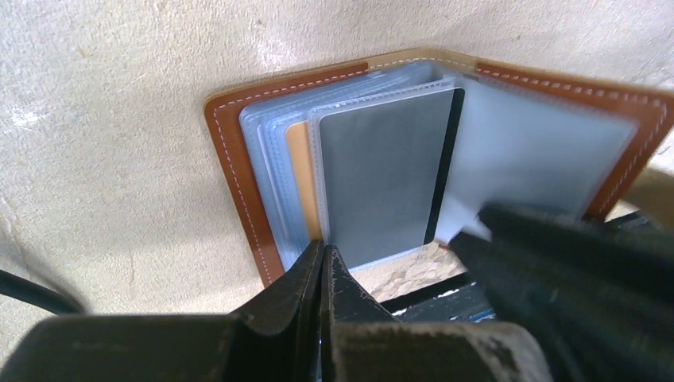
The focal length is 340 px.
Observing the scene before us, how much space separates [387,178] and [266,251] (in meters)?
0.06

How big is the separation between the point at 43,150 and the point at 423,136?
12.4 cm

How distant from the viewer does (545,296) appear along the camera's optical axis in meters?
0.11

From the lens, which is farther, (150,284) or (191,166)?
(150,284)

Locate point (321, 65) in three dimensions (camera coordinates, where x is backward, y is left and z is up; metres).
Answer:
(-0.116, 0.007, 0.044)

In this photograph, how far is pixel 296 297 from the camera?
86 mm

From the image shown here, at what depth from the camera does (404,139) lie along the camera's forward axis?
12.8cm

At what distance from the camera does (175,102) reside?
0.348ft

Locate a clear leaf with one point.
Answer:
[540,151]

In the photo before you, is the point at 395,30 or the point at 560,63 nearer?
the point at 395,30

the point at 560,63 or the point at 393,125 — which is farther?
the point at 560,63

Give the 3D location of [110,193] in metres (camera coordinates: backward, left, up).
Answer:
(-0.117, 0.080, 0.000)

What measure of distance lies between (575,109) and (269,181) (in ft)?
0.34

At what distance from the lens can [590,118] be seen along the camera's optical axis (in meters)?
0.10

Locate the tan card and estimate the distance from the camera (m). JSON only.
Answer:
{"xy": [300, 183], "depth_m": 0.126}

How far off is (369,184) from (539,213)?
64 millimetres

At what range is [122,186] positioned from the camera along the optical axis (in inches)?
4.59

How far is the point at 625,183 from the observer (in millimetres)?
108

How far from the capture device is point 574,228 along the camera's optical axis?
0.378ft

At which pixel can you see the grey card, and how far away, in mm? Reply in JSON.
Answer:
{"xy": [381, 175], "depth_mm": 135}
